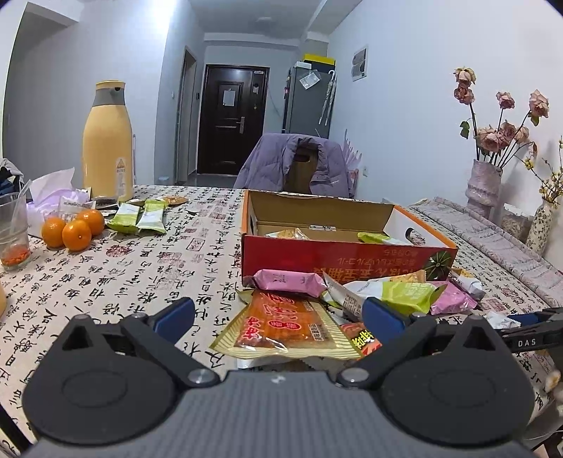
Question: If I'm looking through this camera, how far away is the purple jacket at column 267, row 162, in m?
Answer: Roughly 1.29 m.

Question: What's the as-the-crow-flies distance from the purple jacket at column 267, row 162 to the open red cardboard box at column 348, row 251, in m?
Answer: Roughly 1.06 m.

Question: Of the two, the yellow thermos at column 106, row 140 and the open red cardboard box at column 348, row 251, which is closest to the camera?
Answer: The open red cardboard box.

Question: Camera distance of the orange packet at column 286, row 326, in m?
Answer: Roughly 0.19 m.

